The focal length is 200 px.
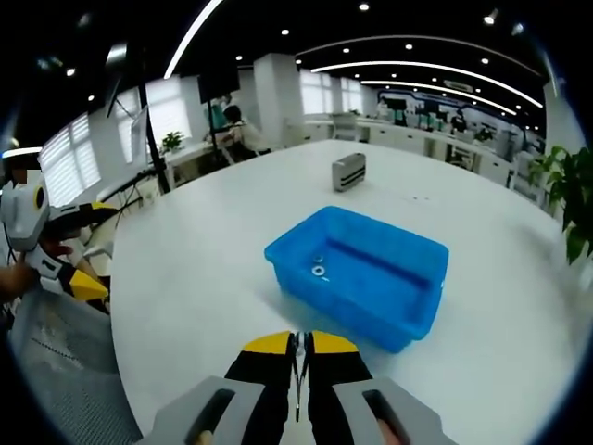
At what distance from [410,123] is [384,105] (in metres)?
0.868

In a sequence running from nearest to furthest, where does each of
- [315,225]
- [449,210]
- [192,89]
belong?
[315,225] → [449,210] → [192,89]

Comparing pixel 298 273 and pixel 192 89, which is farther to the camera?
pixel 192 89

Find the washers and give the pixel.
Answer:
[320, 271]

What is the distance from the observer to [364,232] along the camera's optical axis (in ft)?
0.775

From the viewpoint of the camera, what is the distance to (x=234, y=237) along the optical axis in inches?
12.29

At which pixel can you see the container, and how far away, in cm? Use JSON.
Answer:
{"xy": [361, 269], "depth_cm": 23.1}

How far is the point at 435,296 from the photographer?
12.8 cm

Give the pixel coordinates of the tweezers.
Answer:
(298,372)

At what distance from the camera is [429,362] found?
4.89 inches

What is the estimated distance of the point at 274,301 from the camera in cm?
20.7

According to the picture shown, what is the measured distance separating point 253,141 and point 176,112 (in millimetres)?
2663

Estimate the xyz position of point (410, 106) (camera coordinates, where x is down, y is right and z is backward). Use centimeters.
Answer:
(-342.7, 291.2, -358.7)

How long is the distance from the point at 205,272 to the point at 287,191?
0.272 m

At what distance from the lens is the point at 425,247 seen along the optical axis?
186 mm

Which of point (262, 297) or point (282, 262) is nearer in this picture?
point (282, 262)

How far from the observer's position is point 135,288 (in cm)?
22.6

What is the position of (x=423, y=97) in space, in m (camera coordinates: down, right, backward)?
(-3.583, 3.193, -3.237)

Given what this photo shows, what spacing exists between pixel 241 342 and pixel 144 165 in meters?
0.706

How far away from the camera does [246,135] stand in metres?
1.985
